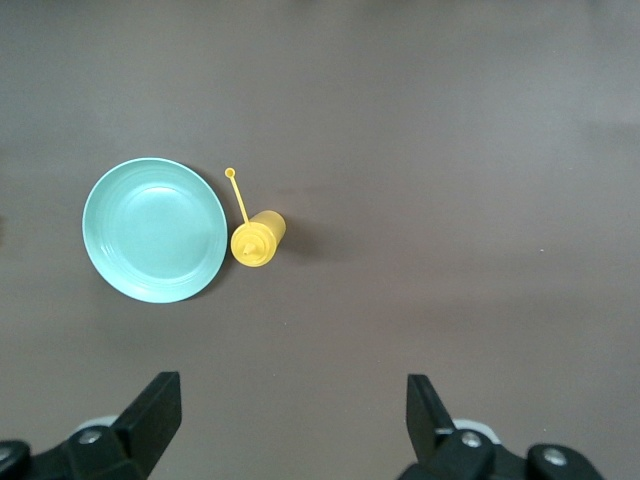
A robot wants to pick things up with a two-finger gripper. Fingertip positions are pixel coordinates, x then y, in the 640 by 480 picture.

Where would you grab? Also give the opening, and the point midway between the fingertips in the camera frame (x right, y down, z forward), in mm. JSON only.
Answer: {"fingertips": [[244, 271], [261, 204]], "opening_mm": 76, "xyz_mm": [-76, -3, 421]}

